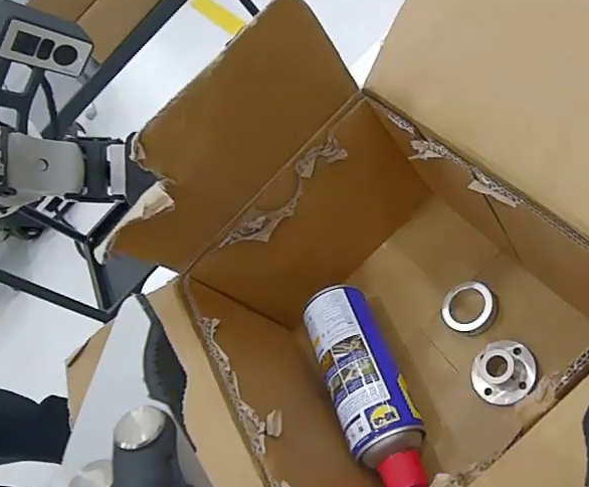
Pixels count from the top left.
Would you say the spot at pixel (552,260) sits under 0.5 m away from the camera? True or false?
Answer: true
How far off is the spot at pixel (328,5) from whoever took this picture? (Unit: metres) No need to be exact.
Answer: 2.03 m
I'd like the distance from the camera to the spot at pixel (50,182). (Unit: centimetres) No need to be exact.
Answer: 40 cm
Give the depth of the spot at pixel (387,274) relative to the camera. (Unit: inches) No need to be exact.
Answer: 20 in
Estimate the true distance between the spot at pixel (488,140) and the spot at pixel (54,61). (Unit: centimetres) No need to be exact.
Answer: 33 cm
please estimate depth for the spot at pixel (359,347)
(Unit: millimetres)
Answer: 418 mm
